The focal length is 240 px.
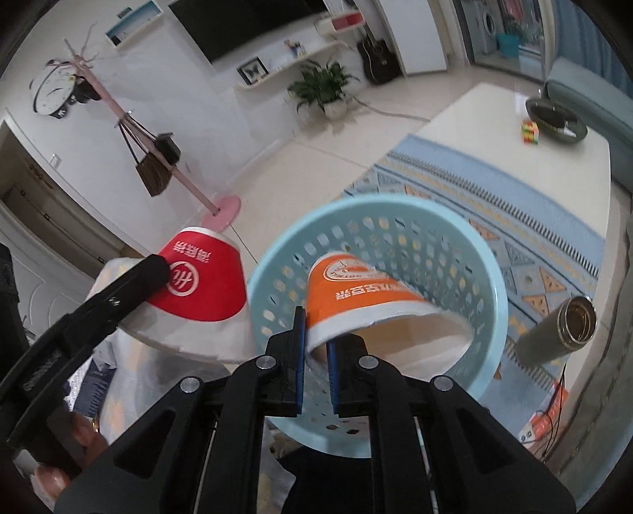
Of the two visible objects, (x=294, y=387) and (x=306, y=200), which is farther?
(x=306, y=200)

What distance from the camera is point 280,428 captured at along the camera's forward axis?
0.571 feet

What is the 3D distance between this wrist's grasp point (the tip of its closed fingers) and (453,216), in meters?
0.174

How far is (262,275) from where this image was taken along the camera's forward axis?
0.928 feet

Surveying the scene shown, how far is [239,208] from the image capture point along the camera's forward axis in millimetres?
1603

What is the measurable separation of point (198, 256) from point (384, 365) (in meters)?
0.113

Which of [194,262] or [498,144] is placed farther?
[498,144]

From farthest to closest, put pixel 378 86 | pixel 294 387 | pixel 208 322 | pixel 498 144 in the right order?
pixel 378 86, pixel 498 144, pixel 208 322, pixel 294 387

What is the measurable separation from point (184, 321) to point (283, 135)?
6.503 ft

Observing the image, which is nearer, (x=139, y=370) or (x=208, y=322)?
(x=208, y=322)

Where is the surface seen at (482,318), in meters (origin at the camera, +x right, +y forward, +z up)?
(0.150, 0.177, -0.056)

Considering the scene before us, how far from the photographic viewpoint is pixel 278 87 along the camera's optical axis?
60.40 inches

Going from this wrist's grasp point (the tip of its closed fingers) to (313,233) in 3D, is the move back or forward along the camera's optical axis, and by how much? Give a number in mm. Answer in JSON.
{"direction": "forward", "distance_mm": 175}

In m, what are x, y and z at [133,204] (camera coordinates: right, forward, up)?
(-1.345, 1.399, 0.386)

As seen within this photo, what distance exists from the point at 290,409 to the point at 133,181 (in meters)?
1.889

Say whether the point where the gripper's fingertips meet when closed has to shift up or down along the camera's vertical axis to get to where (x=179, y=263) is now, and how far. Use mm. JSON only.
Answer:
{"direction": "up", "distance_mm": 33}

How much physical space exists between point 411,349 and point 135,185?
74.77 inches

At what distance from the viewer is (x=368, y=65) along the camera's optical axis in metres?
1.707

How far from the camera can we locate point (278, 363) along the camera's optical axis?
0.077 m

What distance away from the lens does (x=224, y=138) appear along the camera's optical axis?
5.114ft

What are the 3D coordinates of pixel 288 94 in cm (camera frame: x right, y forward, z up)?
(-22.1, 160.8, 128.7)

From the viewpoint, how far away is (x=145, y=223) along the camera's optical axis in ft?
5.009

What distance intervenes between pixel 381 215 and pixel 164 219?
6.029 feet

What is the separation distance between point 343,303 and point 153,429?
87 millimetres

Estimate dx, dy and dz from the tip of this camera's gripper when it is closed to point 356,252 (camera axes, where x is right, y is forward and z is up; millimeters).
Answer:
(55, 209, 43)

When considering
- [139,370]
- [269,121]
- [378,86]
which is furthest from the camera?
[378,86]

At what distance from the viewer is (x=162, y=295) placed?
0.110 meters
